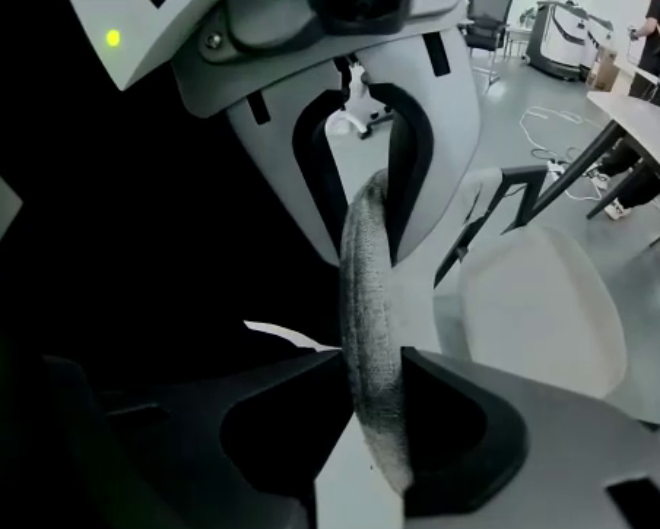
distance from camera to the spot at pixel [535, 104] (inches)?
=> About 47.4 in from the camera.
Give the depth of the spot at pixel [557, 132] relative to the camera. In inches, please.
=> The depth is 38.9 in.
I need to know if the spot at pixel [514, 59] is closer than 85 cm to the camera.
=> no
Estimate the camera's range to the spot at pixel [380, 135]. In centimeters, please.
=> About 142.5 cm.
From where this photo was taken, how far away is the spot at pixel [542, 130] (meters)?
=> I'd estimate 1.038 m.
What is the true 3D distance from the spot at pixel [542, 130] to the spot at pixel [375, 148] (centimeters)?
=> My estimate is 140.0 cm.
